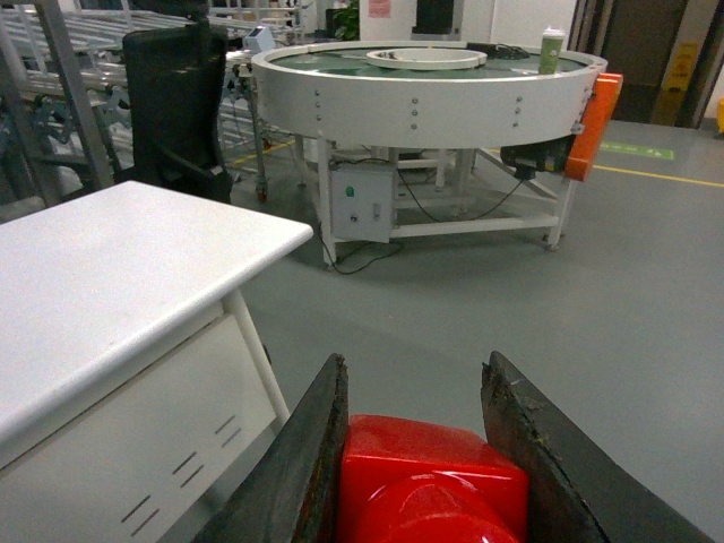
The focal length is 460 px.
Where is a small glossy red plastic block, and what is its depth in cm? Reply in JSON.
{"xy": [388, 451], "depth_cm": 7.6}
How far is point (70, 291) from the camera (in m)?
0.612
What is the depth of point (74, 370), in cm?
48.1
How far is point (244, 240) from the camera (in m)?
0.723
